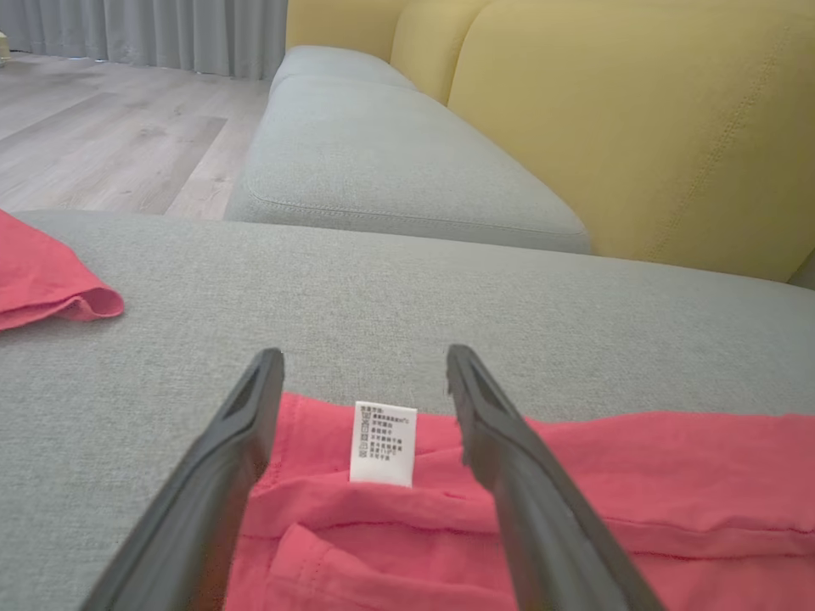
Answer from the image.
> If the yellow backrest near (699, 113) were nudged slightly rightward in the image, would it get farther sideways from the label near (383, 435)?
yes
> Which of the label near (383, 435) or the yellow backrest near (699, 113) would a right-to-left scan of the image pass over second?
the label
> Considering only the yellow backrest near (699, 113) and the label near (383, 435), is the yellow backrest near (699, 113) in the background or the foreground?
the background
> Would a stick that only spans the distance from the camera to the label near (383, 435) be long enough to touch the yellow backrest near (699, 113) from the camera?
no
